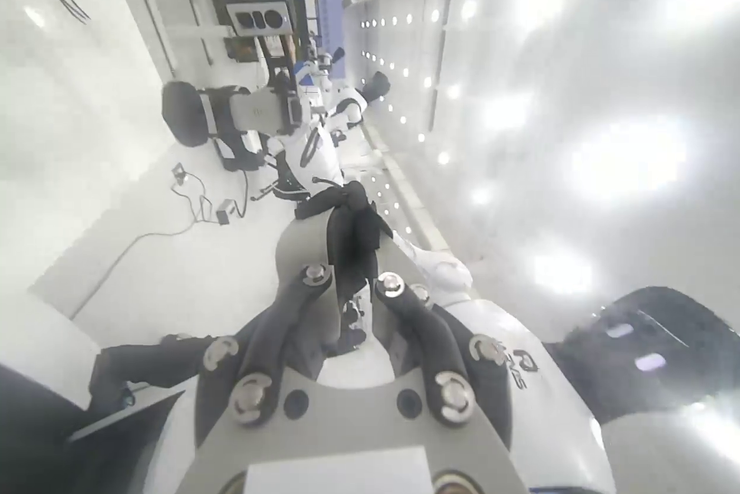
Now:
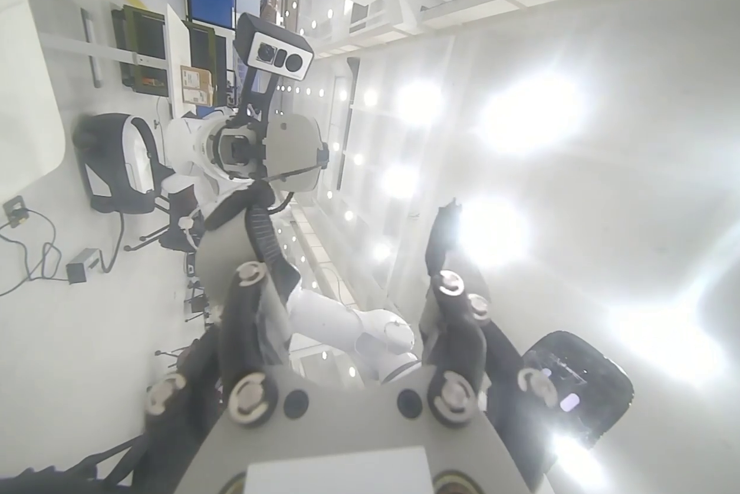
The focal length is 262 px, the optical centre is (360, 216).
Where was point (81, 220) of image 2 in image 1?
[219, 177]
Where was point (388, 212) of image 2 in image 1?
[490, 150]
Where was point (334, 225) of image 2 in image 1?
[427, 170]
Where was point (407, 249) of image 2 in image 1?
[511, 192]
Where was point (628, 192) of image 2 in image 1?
out of view
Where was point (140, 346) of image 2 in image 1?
[273, 271]
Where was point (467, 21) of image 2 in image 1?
out of view
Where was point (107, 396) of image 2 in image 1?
[257, 303]
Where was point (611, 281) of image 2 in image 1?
out of view
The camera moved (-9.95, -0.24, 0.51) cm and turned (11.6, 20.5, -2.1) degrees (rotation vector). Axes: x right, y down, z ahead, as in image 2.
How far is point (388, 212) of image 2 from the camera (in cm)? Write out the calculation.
In image 1: (490, 150)
Lens distortion: small
Corrected for the turn = (490, 150) rotated by (-11.6, -20.5, 2.1) degrees = (386, 211)
Shift in x = 386 - 388 = -2 px, too small to triangulate
Estimated depth ~ 642.7 cm
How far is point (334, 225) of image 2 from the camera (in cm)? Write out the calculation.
In image 1: (427, 170)
Lens distortion: small
Corrected for the turn = (427, 170) rotated by (-11.6, -20.5, 2.1) degrees = (332, 225)
Shift in x = 332 - 334 = -2 px, too small to triangulate
Estimated depth ~ 775.0 cm
